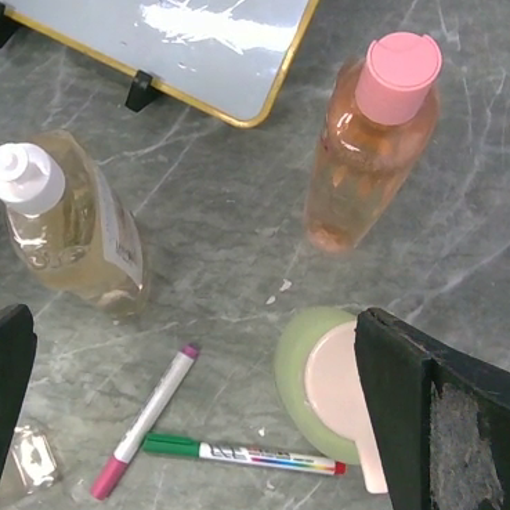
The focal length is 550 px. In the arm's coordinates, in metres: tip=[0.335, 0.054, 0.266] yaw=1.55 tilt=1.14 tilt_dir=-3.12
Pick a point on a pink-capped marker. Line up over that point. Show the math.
Pink-capped marker: pixel (114, 469)
Where the gripper would land: (244, 363)
Gap right in the picture ≈ -0.092 m
Gap up in the picture ≈ -0.073 m
Picture right, in the arm's axes = (cos(yaw), sin(yaw)) = (cos(1.55), sin(1.55)) = (0.021, 1.000)
Picture up, in the arm's axes = (-sin(yaw), cos(yaw)) = (-1.000, 0.021)
Move = gap right × picture right + gap up × picture up = -0.092 × (0.021, 1.000) + (-0.073) × (-1.000, 0.021) = (0.071, -0.094) m
Goal = tip + move = (0.335, 0.054) + (0.071, -0.094) = (0.406, -0.040) m
Length of the move = √(0.071² + (-0.094)²) = 0.118 m
Already lined up (within 0.02 m)? 0.118 ≥ 0.02, so no
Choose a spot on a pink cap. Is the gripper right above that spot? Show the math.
Pink cap: pixel (402, 67)
Where the gripper would land: (244, 363)
Gap right in the picture ≈ 0.076 m
Gap up in the picture ≈ 0.109 m
Picture right, in the arm's axes = (cos(yaw), sin(yaw)) = (cos(1.55), sin(1.55)) = (0.021, 1.000)
Picture up, in the arm's axes = (-sin(yaw), cos(yaw)) = (-1.000, 0.021)
Move = gap right × picture right + gap up × picture up = 0.076 × (0.021, 1.000) + 0.109 × (-1.000, 0.021) = (-0.107, 0.078) m
Goal = tip + move = (0.335, 0.054) + (-0.107, 0.078) = (0.228, 0.132) m
Length of the move = √((-0.107)² + 0.078²) = 0.132 m
Lined up (within 0.02 m)? 0.132 ≥ 0.02, so no
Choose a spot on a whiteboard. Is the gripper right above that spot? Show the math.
Whiteboard: pixel (202, 6)
Where the gripper would land: (244, 363)
Gap right in the picture ≈ -0.025 m
Gap up in the picture ≈ 0.258 m
Picture right, in the arm's axes = (cos(yaw), sin(yaw)) = (cos(1.55), sin(1.55)) = (0.021, 1.000)
Picture up, in the arm's axes = (-sin(yaw), cos(yaw)) = (-1.000, 0.021)
Move = gap right × picture right + gap up × picture up = -0.025 × (0.021, 1.000) + 0.258 × (-1.000, 0.021) = (-0.259, -0.020) m
Goal = tip + move = (0.335, 0.054) + (-0.259, -0.020) = (0.076, 0.034) m
Length of the move = √((-0.259)² + (-0.020)²) = 0.260 m
Lined up (within 0.02 m)? 0.260 ≥ 0.02, so no
